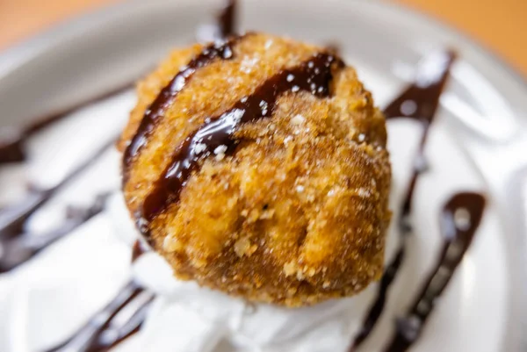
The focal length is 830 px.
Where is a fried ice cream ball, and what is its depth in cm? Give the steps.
Location: (266, 178)
Edges: (158, 68), (371, 281)
Apparent size = √((371 − 158)² + (281 − 68)²) = 301 px
Real size ≈ 7.2 cm
Distance = focal length × real size / apparent size = 830 × 7.2 / 301 = 19.9 cm
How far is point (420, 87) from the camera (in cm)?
28.8
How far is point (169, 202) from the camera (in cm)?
19.8
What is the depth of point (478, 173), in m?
0.262
